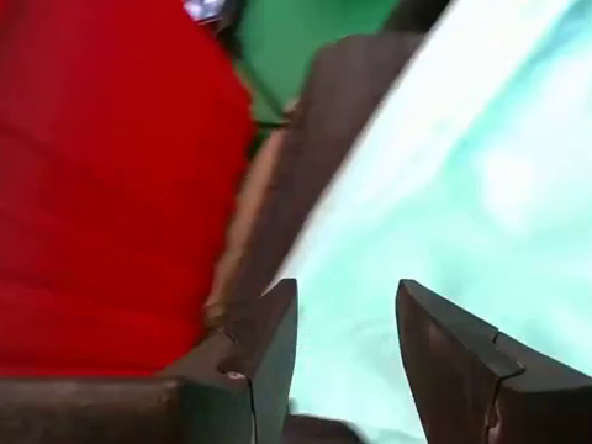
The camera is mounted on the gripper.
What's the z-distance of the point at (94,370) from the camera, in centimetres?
It's about 19.0 centimetres away.
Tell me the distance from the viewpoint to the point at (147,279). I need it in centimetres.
About 21.8 centimetres.
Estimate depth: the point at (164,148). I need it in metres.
Looks like 0.224 metres.
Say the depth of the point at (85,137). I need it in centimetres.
It's about 17.8 centimetres away.
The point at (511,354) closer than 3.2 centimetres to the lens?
no
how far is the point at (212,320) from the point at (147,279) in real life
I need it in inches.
approx 2.4 inches
